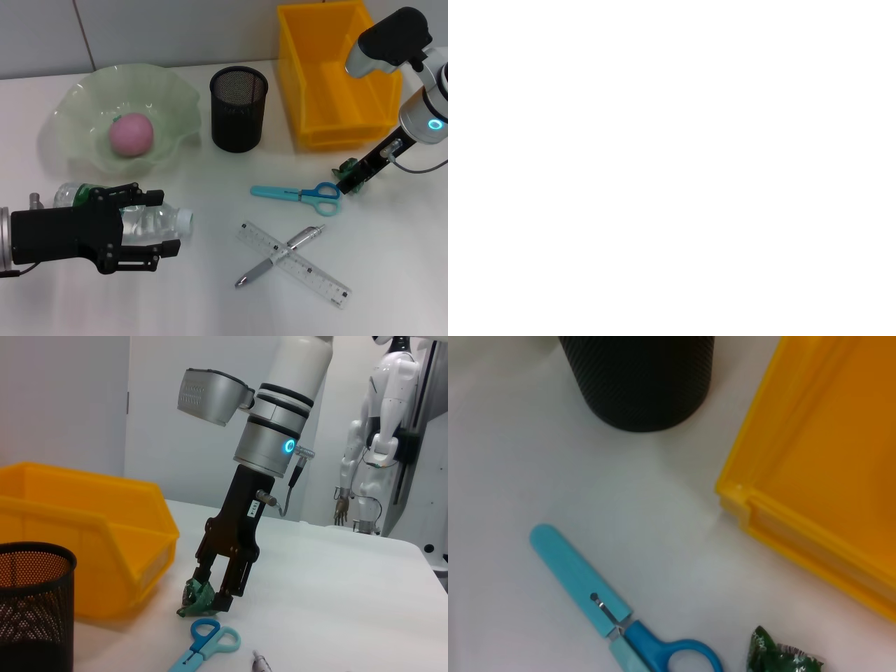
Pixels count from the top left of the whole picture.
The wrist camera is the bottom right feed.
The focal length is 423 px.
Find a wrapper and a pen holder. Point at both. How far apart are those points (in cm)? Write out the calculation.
Wrapper: at (777, 654), depth ≈ 19.0 cm
Pen holder: at (638, 378), depth ≈ 20.1 cm
Difference across the image ≈ 14.1 cm
Depth difference = 20.1 - 19.0 = 1.1 cm
Total distance = √(difference across the image² + depth difference²) = √(14.1² + 1.1²) = 14.1 cm
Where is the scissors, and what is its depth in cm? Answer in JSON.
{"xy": [617, 617], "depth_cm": 20.7}
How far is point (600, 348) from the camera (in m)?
0.184
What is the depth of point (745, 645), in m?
0.206
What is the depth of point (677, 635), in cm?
20.9
